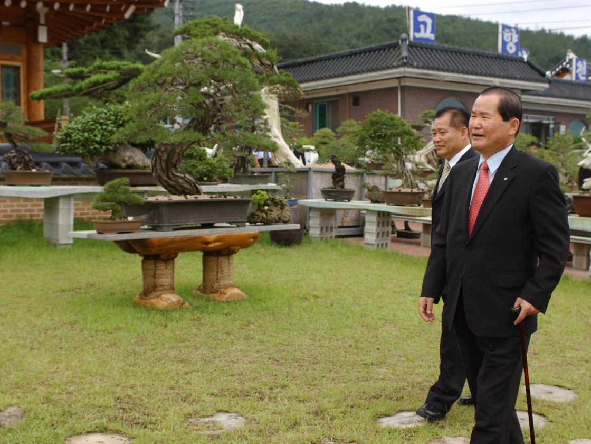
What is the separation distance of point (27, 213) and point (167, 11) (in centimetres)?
3719

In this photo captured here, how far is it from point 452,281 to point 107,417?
6.81 ft

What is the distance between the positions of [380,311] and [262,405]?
2.81 meters

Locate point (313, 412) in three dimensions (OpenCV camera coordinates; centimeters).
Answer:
(10, 111, 398)

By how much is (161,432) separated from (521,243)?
2.08 metres

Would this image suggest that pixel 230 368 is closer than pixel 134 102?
Yes

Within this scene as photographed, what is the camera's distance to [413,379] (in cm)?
469

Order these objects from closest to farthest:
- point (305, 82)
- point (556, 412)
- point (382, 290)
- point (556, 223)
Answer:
point (556, 223) → point (556, 412) → point (382, 290) → point (305, 82)

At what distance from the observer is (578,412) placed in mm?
4107

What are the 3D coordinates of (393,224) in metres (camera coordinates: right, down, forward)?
(1.94, 0.05, 13.42)

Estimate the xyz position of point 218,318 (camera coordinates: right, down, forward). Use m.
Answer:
(-0.70, 0.87, 6.19)

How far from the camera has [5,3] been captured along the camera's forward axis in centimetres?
1245

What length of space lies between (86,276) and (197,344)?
3.15m

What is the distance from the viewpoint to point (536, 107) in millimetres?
25384

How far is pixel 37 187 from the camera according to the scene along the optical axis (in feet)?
30.5

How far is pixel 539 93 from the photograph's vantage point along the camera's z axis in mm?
24480

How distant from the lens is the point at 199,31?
360 inches

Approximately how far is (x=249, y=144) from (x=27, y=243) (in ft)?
14.7

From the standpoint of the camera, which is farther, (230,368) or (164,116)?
(164,116)

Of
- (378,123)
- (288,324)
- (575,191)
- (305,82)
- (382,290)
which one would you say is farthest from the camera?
(305,82)

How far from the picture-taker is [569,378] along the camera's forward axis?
4.78 metres

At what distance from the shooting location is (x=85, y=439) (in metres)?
3.55

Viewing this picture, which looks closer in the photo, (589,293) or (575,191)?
(589,293)
